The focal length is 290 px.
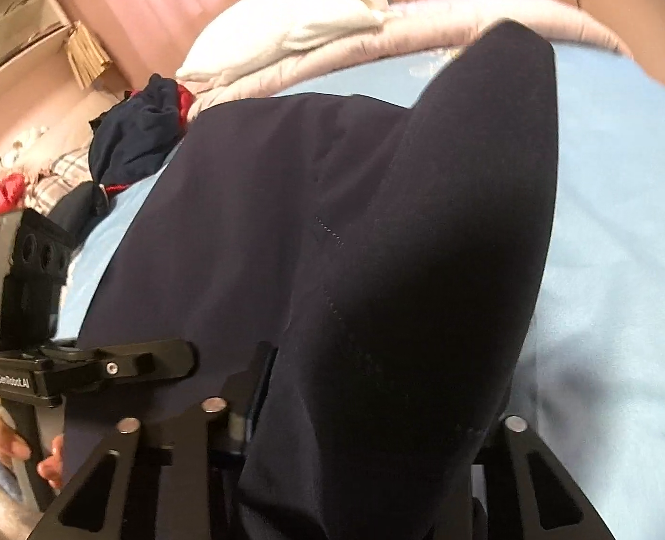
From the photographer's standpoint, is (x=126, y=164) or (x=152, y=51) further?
(x=152, y=51)

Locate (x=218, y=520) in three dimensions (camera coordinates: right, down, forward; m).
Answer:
(-0.023, 0.050, 0.040)

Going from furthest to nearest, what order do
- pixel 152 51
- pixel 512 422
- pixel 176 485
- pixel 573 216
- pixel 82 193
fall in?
pixel 152 51 → pixel 82 193 → pixel 573 216 → pixel 512 422 → pixel 176 485

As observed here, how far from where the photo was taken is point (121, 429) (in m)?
0.059

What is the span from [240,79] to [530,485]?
79.4 cm

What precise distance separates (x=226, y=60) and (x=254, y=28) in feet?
0.360

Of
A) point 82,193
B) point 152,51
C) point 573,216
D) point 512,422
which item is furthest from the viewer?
point 152,51

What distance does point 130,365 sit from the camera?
0.397 feet

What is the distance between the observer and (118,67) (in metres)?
0.956

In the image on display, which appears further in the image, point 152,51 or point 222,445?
point 152,51

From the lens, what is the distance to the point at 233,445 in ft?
0.215

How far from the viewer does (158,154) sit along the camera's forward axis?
2.027 ft

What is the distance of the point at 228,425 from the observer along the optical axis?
0.071 meters

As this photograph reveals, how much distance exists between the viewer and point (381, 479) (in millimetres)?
56

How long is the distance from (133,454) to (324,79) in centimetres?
59.8

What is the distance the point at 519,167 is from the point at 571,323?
0.104 m

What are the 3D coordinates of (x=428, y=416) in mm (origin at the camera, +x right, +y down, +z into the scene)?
(22, 32, 58)

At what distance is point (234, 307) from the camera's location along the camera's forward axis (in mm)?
142

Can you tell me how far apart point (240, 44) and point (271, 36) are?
81 mm

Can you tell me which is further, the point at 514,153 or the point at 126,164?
the point at 126,164

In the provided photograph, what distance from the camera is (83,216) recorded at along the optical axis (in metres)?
0.532

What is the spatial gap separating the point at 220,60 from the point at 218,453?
29.58 inches

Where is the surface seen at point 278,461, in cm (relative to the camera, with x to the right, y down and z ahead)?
(-1.4, 5.0, 6.5)
